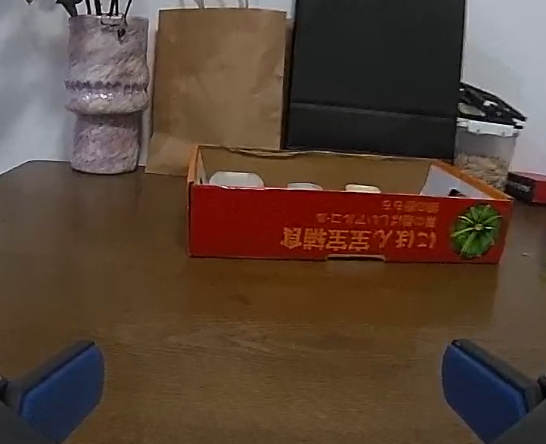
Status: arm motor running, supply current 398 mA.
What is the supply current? 398 mA.
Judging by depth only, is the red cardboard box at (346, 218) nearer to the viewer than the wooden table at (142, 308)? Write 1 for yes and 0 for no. 0
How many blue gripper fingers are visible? Two blue fingers.
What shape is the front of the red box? The front of the red box is a long rectangle.
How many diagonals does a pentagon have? A pentagon has five diagonals.
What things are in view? In view are an open red box with pale items inside, a brown paper bag, a marbled vase, a black panel, a clear container with a white lid, and a dark wooden table.
